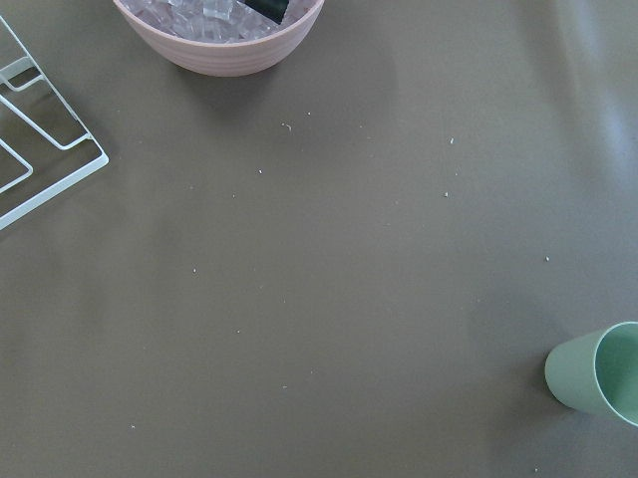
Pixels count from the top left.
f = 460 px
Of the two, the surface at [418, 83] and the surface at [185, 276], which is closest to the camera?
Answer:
The surface at [185, 276].
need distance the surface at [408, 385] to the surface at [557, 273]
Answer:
0.182 metres.
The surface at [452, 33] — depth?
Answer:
0.507 metres.
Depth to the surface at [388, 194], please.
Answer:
0.445 metres.
